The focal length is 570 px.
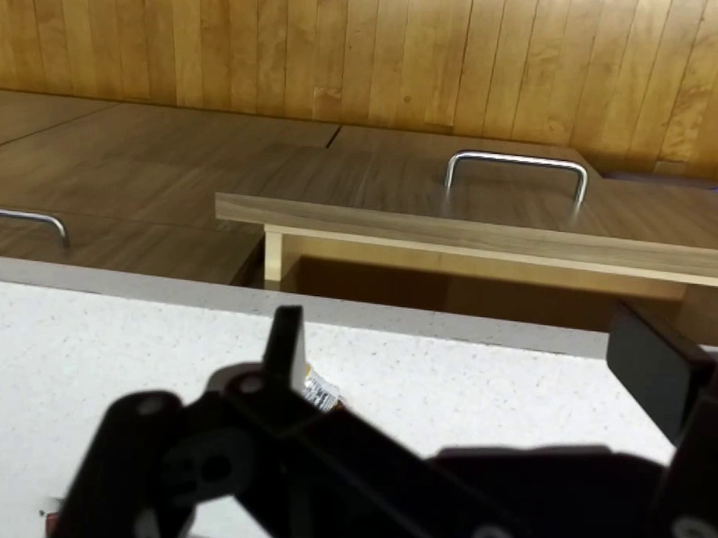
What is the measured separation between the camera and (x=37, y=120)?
0.934 m

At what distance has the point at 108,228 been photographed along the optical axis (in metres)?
0.561

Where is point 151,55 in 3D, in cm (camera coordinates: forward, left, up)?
(115.3, 42.5, 43.8)

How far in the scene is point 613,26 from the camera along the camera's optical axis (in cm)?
103.1

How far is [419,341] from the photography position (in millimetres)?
376

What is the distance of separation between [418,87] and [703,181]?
0.571 metres

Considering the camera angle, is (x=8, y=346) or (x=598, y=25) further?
(x=598, y=25)

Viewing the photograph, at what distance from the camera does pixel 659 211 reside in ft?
1.441

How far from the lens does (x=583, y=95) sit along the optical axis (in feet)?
3.564

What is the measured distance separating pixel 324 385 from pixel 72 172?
0.500 meters

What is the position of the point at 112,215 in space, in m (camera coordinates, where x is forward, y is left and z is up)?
(0.596, 0.259, 0.057)

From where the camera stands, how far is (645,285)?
504mm

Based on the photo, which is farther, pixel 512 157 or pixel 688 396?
pixel 512 157

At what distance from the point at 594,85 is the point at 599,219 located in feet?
2.569

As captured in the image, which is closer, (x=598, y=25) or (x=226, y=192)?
(x=226, y=192)

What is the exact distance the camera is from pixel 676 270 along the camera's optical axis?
0.385 m

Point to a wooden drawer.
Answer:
[533,236]

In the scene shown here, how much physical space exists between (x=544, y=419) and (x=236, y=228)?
352 mm
